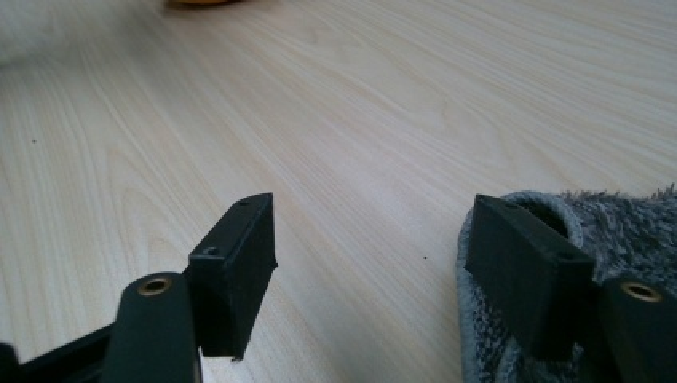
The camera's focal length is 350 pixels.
**Depth estimate for pixel column 506, row 96, please. Give it in inches.**
8.6 in.

**What's the range from the camera to pixel column 187, row 168 in inches?**
7.8 in.

**In this picture, how far from the camera is pixel column 179, row 21 in inches?**
12.5 in.

